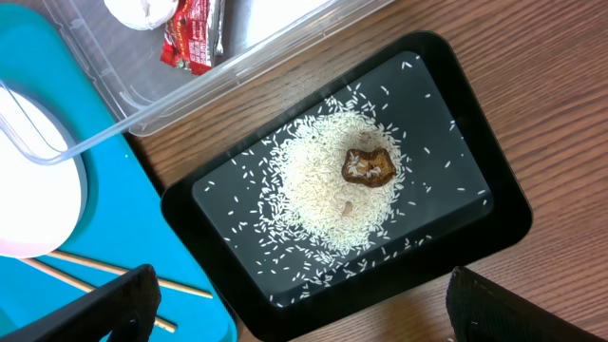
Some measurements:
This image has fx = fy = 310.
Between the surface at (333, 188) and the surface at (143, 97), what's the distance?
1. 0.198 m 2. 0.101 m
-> 1
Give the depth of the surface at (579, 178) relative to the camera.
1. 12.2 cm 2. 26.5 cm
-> 2
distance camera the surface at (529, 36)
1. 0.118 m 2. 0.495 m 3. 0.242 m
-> 3
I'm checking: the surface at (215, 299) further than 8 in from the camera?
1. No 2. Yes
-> 2
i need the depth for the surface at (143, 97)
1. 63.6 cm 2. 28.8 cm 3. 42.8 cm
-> 2
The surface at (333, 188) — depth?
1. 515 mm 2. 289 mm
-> 2
